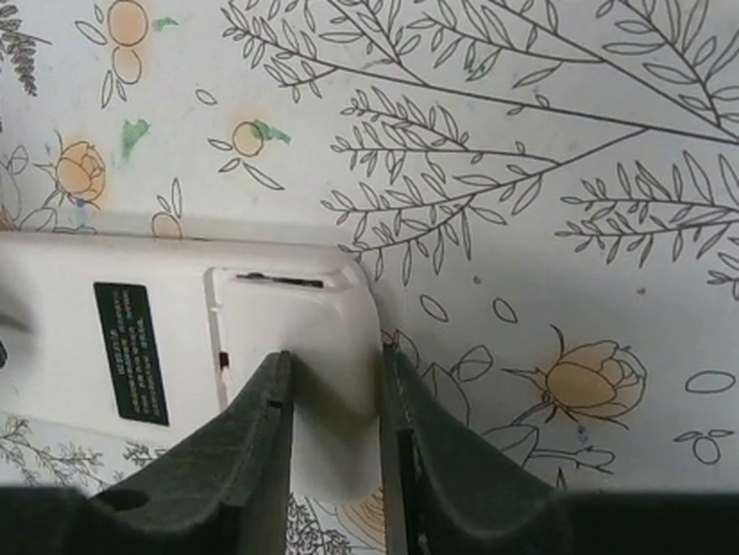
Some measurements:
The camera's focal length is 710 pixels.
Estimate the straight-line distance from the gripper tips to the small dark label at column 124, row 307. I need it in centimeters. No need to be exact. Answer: My estimate: 6 cm.
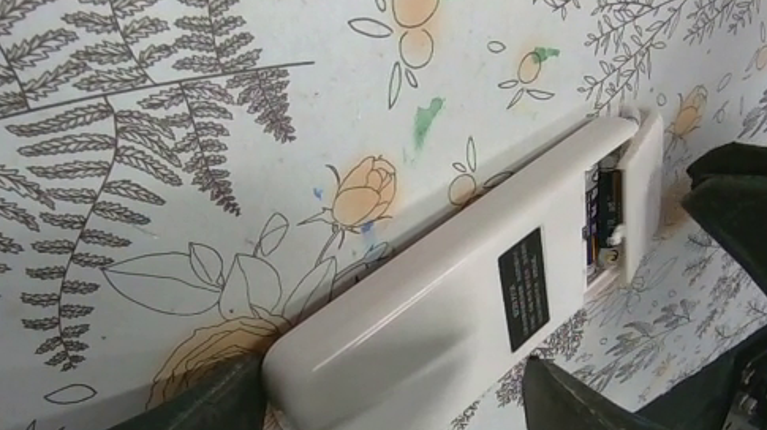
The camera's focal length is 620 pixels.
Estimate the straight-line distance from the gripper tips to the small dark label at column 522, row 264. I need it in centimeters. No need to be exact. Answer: My estimate: 5 cm.
